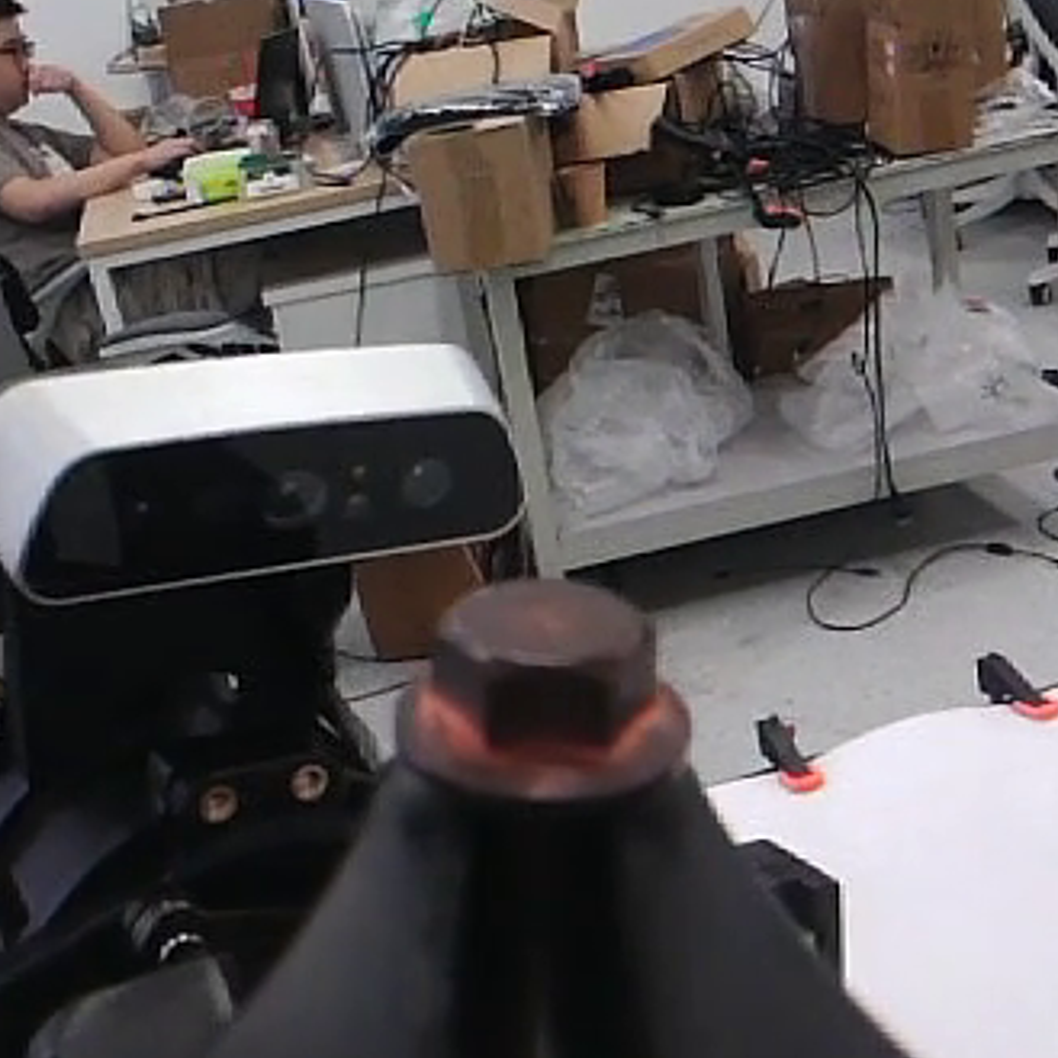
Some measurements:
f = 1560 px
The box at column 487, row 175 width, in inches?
Edge to edge, the box at column 487, row 175 spans 7.3 inches.

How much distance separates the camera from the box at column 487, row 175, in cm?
In this image, the depth of the box at column 487, row 175 is roughly 218.3 centimetres.

